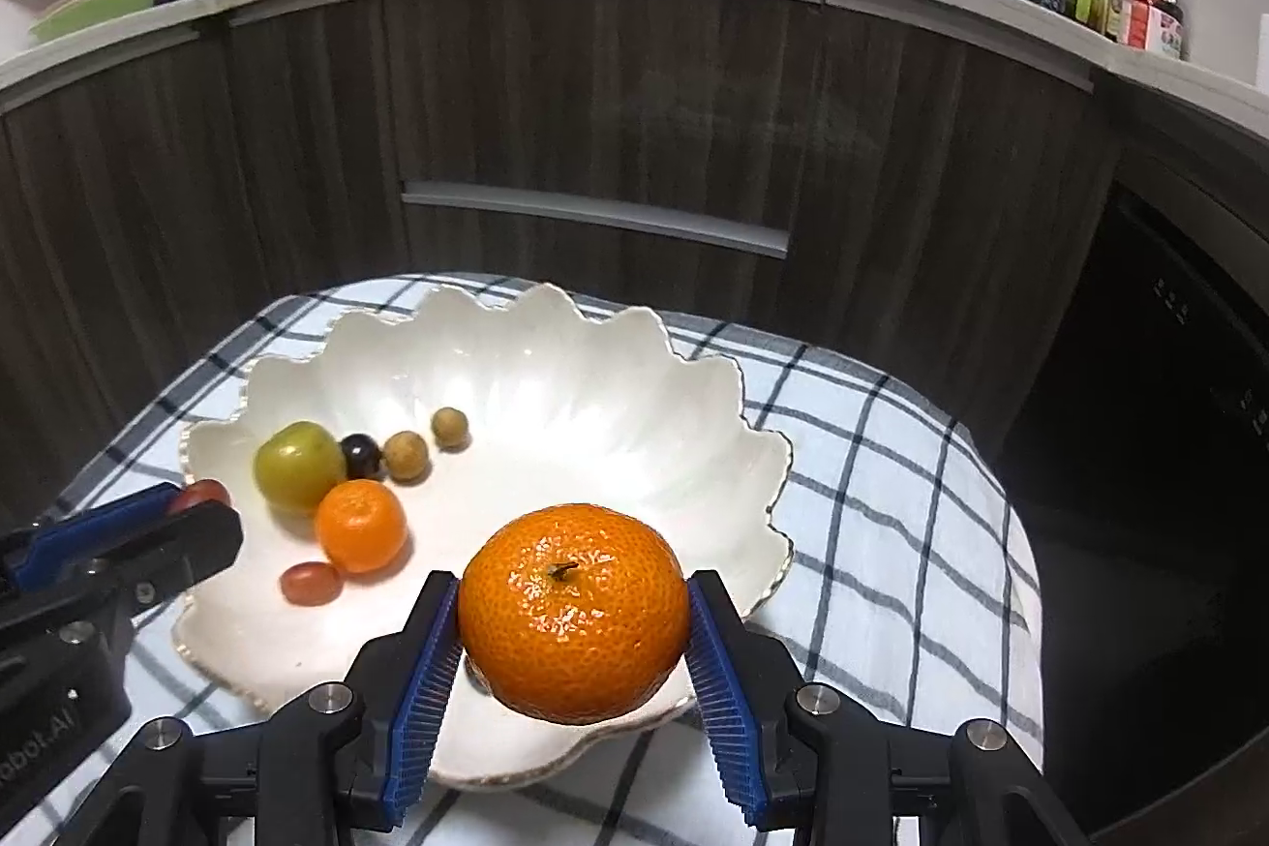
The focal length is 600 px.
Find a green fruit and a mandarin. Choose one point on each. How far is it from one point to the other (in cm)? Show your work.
Green fruit: pixel (297, 467), depth ≈ 26.3 cm
Mandarin: pixel (571, 606), depth ≈ 9.9 cm
Offset across the image ≈ 13.1 cm
Depth offset = 26.3 - 9.9 = 16.4 cm
Straight-line distance = sqrt(offset across the image^2 + depth offset^2) = sqrt(13.1^2 + 16.4^2) = 21.0 cm
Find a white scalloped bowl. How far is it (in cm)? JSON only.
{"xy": [576, 406], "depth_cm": 34.6}
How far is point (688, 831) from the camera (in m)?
0.185
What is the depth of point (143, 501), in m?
0.133
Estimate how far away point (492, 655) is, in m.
0.101
